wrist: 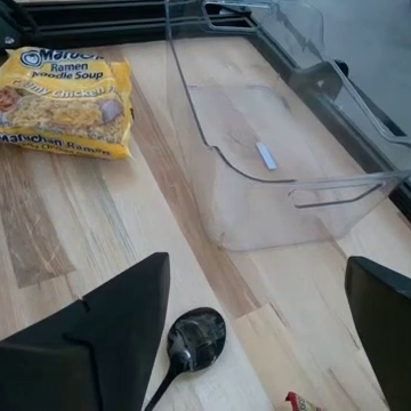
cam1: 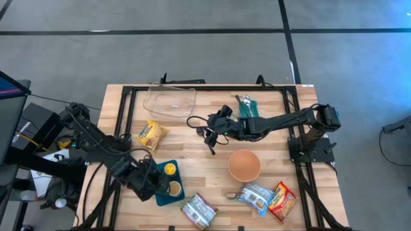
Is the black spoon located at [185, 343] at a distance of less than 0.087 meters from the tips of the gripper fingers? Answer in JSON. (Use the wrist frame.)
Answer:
{"estimate": false}
